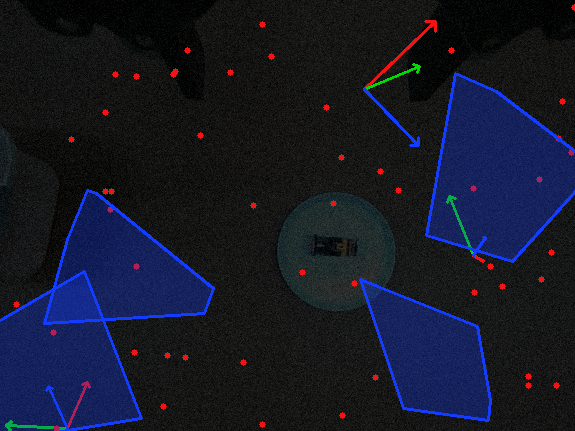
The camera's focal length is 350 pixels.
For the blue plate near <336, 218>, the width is 18.3 cm.
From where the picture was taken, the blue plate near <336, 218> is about 56.6 cm away.
